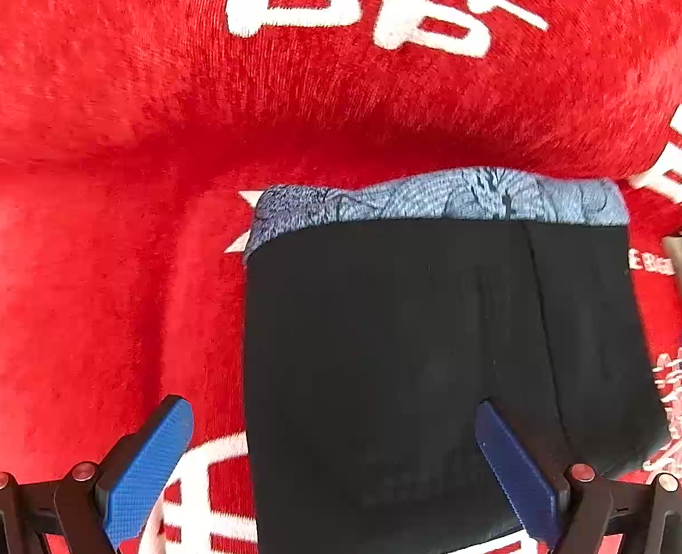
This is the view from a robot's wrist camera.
How far from the camera would you say the surface at (233, 323) is? Don't use digits.
Answer: two hundred ten millimetres
Not the pixel distance, the real one: how far is the surface at (154, 28) from the surface at (438, 283)? Don't use digits.
Answer: one hundred ninety-six millimetres
Measure the surface at (366, 182) to the surface at (133, 273), straight line. Don't use digits.
Answer: one hundred eighty-three millimetres
What is the depth value of the surface at (126, 207)? Don't use digits.
Answer: two hundred twenty-one millimetres
Please determine how far apart the surface at (126, 207) and the surface at (395, 312) are. Don't use digits.
Answer: two hundred eight millimetres
What's the depth of the surface at (395, 312) in this frame? Don't use digits.
Answer: one hundred fifty-three millimetres
Taking the surface at (133, 273) as the closer one, how much farther is the surface at (366, 182)? Don't use digits.
Answer: forty-two millimetres
